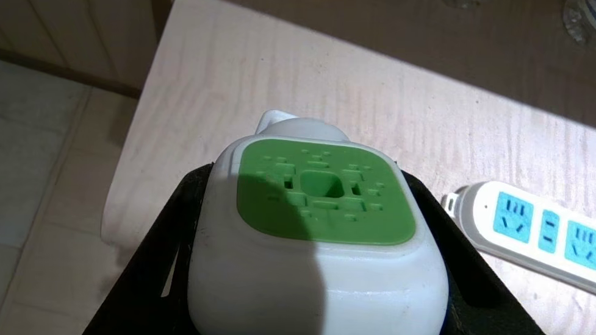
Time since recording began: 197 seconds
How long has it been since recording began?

197 seconds

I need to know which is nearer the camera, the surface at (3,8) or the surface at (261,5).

surface at (261,5)

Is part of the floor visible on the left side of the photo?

Yes, it is

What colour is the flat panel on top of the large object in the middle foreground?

Green

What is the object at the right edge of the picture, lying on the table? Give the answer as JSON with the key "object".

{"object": "power strip"}

